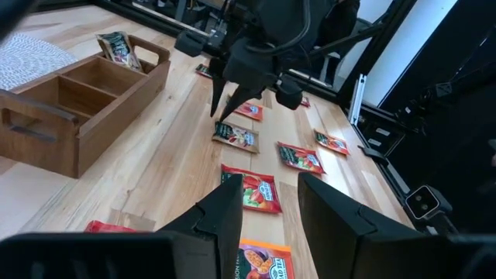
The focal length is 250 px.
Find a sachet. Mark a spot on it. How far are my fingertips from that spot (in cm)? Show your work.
Where the fingertips would meet: at (272, 185), depth ≈ 11.0 cm
Sachet: at (235, 137), depth ≈ 39.1 cm
Forward = object depth - fingertip depth = 39.1 - 11.0 = 28.1 cm
Right of the fingertips ≈ -3.2 cm
Down from the fingertips ≈ -2.6 cm
Straight-line distance = sqrt(forward^2 + right^2 + down^2) = sqrt(28.1^2 + (-3.2)^2 + (-2.6)^2) = 28.4 cm
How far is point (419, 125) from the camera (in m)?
0.824
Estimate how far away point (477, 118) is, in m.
1.618
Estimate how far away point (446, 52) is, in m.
2.268
